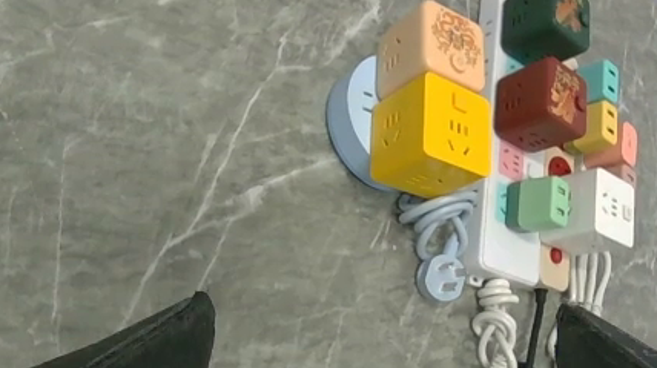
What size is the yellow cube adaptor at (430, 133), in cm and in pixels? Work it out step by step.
Physical span ≈ 8.7 cm
Edge pixels: (430, 72), (430, 197)
Span in the image = 197 − 72 = 125 px
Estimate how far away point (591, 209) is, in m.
0.499
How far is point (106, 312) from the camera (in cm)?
32.5
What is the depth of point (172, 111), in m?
0.363
